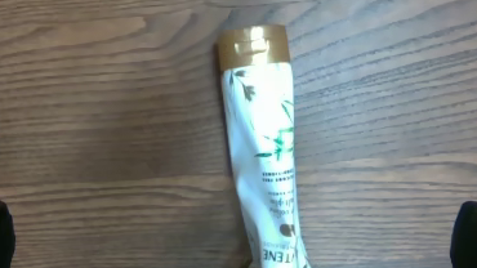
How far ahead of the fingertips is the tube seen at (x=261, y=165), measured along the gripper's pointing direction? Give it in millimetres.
Around 140mm to go.
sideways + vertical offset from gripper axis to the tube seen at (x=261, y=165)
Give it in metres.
Go 0.023m to the right and 0.092m down.
